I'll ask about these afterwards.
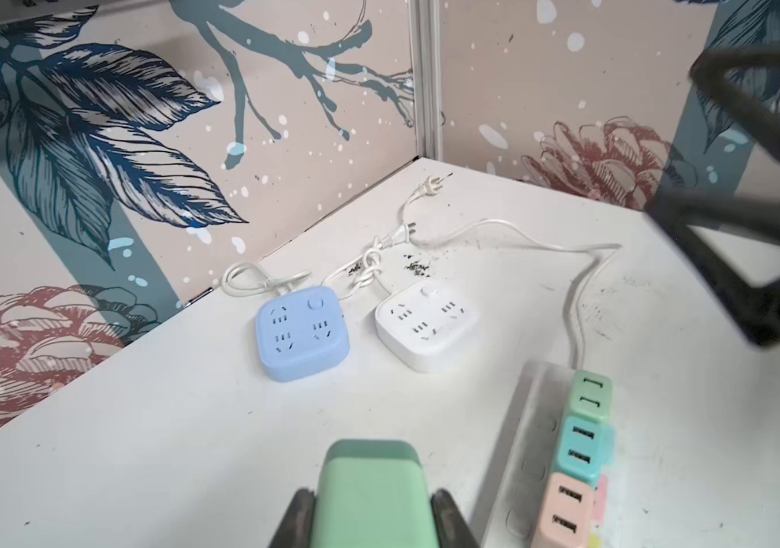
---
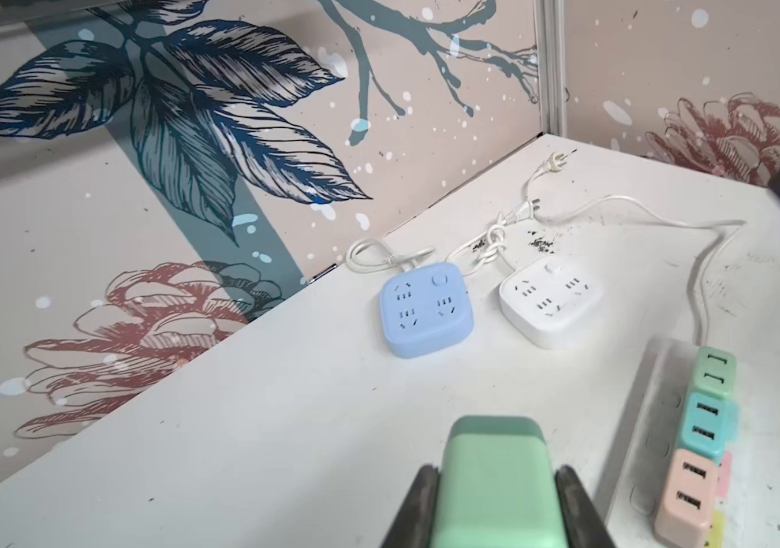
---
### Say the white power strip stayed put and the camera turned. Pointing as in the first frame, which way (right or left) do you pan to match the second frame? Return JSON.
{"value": "left"}

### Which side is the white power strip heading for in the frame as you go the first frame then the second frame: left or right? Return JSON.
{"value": "right"}

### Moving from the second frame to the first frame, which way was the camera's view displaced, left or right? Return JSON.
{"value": "right"}

